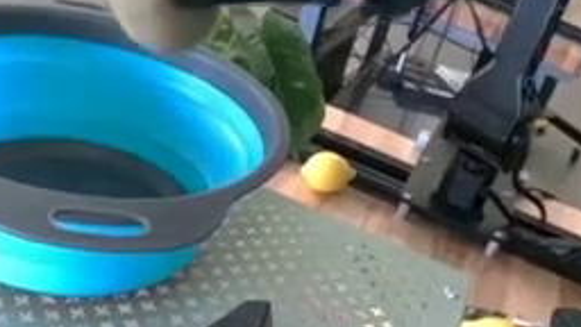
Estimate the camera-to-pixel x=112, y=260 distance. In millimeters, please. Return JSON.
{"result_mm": 334}

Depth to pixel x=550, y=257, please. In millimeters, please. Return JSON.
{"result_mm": 784}

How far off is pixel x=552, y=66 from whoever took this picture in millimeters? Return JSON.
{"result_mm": 1638}

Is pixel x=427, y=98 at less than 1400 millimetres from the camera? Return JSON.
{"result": false}

